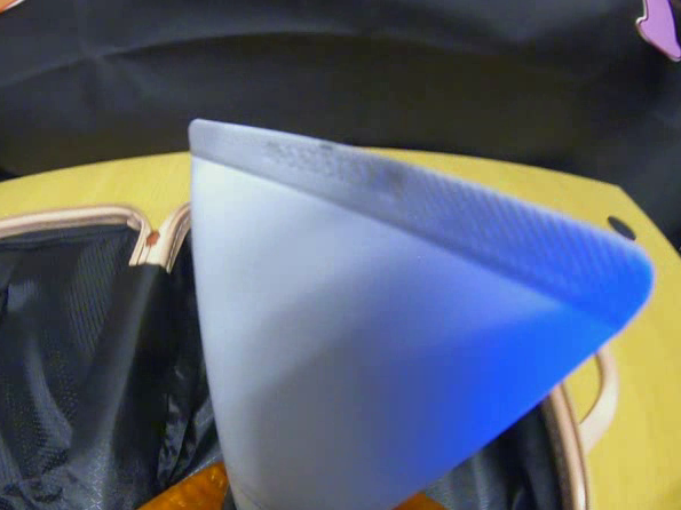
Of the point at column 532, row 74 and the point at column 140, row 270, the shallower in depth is the point at column 140, row 270.
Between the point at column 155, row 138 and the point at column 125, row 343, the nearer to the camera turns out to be the point at column 125, row 343.
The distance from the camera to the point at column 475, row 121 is 40.0 cm.
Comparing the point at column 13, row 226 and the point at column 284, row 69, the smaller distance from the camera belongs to the point at column 13, row 226.
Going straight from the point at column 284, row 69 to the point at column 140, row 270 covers 28.4 cm.
